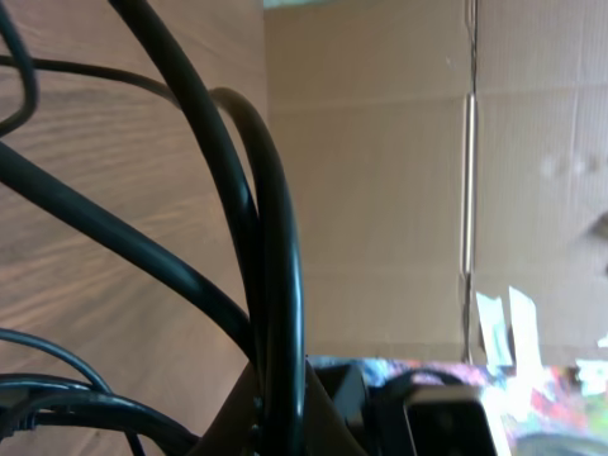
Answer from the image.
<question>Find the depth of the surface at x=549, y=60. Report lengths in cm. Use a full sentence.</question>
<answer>The estimated depth of the surface at x=549, y=60 from the camera is 82 centimeters.</answer>
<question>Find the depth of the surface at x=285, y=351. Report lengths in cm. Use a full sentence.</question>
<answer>The estimated depth of the surface at x=285, y=351 from the camera is 6 centimeters.</answer>
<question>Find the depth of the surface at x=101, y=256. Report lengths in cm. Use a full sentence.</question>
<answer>The estimated depth of the surface at x=101, y=256 from the camera is 35 centimeters.</answer>
